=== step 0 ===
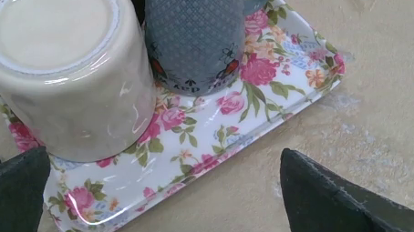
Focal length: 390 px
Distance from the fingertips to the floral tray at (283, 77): 6.1 in.
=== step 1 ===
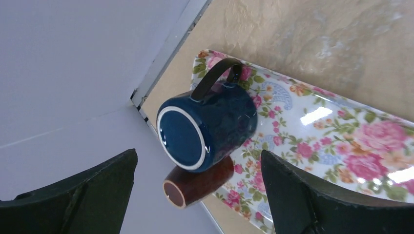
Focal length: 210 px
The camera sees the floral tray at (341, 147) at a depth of 8.0 in.
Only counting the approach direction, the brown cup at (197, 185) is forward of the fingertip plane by 1.2 in.
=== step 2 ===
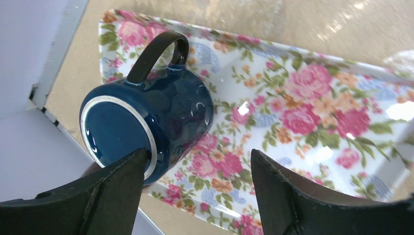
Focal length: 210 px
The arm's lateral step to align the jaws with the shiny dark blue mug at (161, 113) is 1.0 in left.
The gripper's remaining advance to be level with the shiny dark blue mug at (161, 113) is 0.7 in.
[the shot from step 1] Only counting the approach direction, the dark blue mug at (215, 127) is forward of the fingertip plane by 1.9 in.
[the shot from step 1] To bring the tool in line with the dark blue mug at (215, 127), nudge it right.
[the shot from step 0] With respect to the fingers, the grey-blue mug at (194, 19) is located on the right.
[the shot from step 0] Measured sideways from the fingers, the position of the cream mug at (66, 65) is 1.8 in left.
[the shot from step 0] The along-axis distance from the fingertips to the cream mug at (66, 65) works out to 2.0 in.
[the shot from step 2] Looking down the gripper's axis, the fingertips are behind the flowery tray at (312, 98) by 2.0 in.
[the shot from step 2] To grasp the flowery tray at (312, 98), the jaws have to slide right.
